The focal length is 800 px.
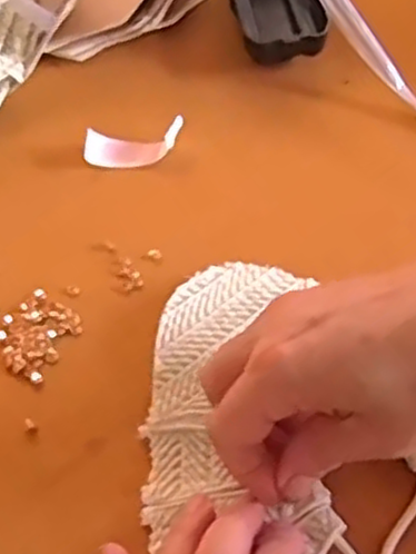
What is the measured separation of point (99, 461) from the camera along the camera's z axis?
349 millimetres

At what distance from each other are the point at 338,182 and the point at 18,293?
177 mm

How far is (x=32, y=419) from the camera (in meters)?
0.359

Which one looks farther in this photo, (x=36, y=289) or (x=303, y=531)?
(x=36, y=289)

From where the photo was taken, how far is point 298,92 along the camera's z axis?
475mm

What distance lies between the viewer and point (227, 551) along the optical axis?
291mm

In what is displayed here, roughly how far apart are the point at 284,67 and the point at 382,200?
12.3 centimetres

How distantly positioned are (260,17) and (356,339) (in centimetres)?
32.0

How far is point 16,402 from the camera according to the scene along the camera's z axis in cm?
36.5

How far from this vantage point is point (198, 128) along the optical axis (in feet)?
1.507

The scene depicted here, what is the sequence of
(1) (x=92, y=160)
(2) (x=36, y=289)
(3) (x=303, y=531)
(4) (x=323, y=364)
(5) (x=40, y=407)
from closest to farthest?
(4) (x=323, y=364) < (3) (x=303, y=531) < (5) (x=40, y=407) < (2) (x=36, y=289) < (1) (x=92, y=160)

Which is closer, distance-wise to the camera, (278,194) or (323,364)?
(323,364)

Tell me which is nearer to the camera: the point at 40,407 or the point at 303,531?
the point at 303,531

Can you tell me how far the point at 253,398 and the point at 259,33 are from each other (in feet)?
1.003

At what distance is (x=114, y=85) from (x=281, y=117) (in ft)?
0.353

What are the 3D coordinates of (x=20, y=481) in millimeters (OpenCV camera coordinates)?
(-81, 88, 344)

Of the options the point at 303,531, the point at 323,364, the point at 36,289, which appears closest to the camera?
the point at 323,364

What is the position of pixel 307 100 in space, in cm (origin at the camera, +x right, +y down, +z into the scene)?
(5.8, -10.3, 47.0)

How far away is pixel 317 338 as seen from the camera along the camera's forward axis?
277 millimetres

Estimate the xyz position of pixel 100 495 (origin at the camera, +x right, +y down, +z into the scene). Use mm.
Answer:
(-46, 93, 339)

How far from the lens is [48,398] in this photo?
0.367 meters

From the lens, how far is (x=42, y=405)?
36.5 cm

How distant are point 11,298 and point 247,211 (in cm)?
13.1
